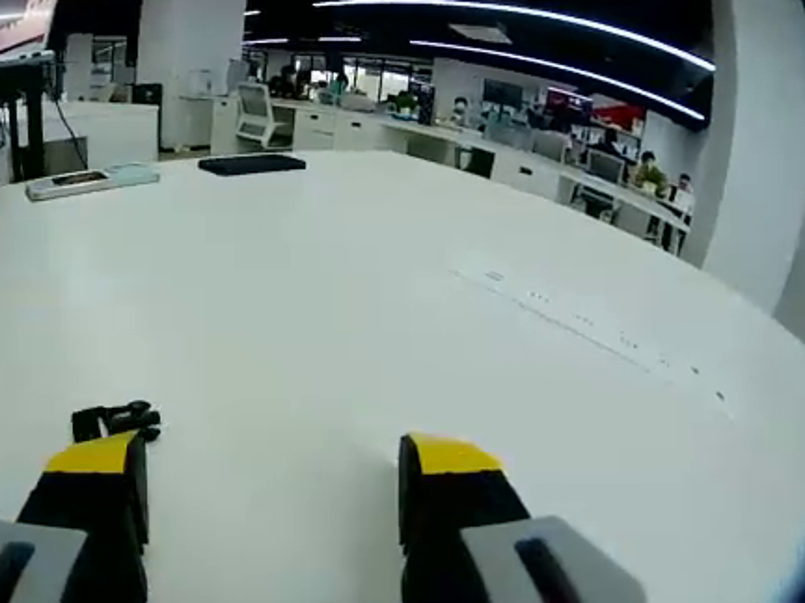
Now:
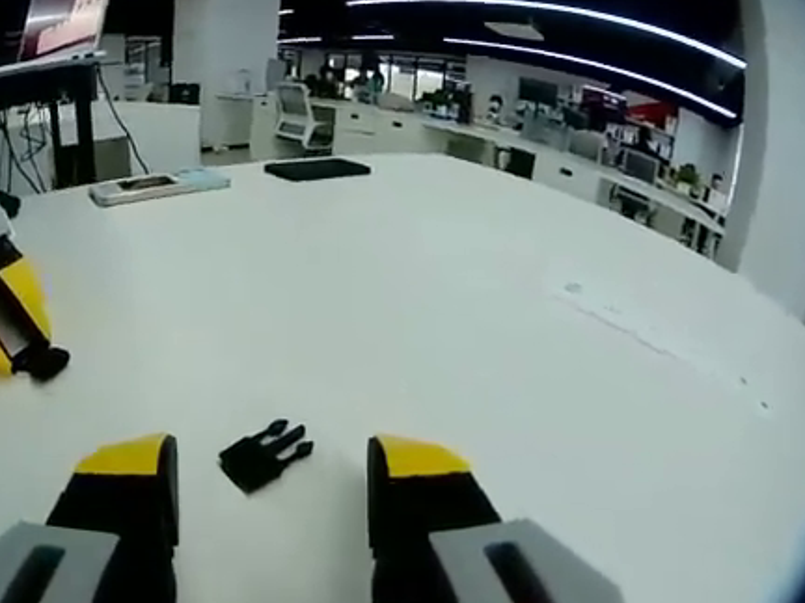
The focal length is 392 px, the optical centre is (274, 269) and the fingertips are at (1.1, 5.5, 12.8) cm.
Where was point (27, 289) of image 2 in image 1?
out of view
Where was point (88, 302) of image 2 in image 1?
[16, 290]
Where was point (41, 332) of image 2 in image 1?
out of view
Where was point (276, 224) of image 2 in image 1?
[205, 218]
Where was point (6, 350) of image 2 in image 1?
out of view
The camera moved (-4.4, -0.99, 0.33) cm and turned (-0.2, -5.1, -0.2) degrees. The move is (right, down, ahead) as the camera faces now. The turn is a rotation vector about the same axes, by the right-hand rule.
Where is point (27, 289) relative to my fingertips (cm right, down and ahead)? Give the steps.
Same point in image 1: out of view, so can't triangulate
Depth ≈ 17.0 cm
Right of the camera ≈ -12.5 cm
Down from the camera ≈ 1.0 cm
From the fingertips = (right, down, depth) − fingertips = (-12.5, 1.0, 17.0) − (1.1, 5.5, 12.8) = (-13.6, -4.5, 4.2) cm
Between the fingers? no
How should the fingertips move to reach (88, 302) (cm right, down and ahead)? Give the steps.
Same point in image 1: (16, 290)
Lens distortion: too large to triangulate
Depth ≈ 21.6 cm
Right of the camera ≈ -11.1 cm
Down from the camera ≈ 2.0 cm
From the fingertips = (right, down, depth) − fingertips = (-11.1, 2.0, 21.6) − (1.1, 5.5, 12.8) = (-12.2, -3.5, 8.8) cm
Between the fingers? no
